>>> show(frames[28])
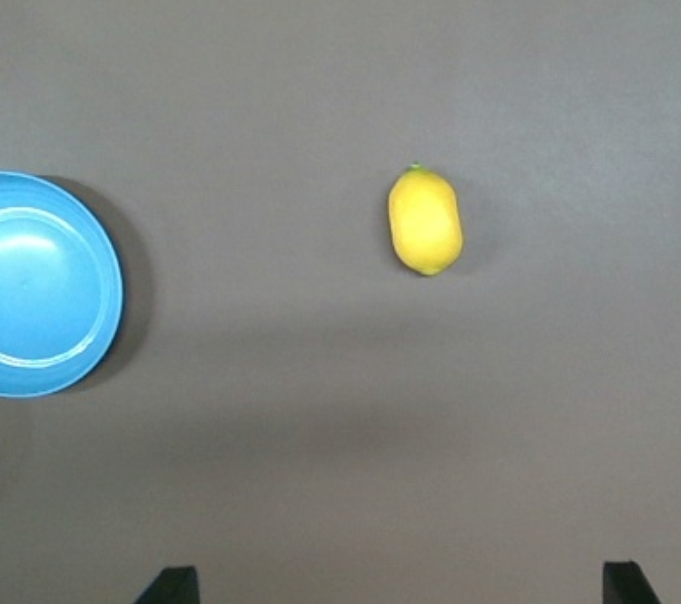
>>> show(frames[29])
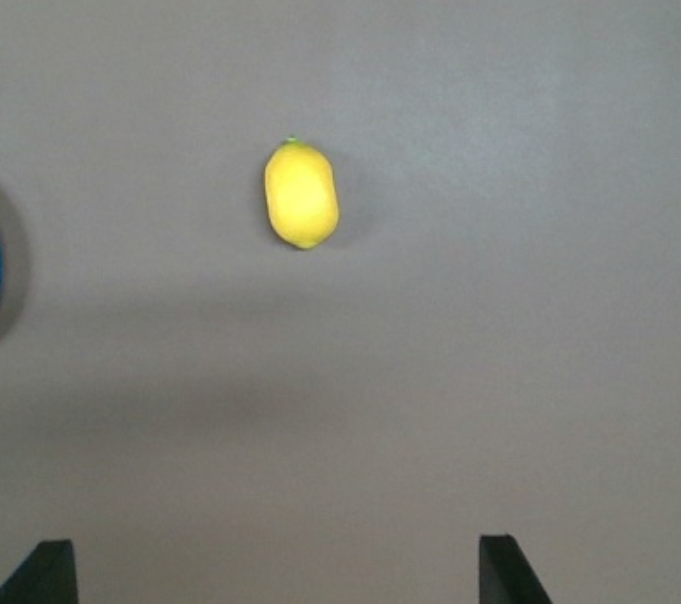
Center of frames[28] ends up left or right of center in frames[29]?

left

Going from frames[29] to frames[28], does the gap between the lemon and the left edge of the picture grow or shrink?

grow

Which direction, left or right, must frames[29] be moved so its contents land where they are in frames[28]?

right

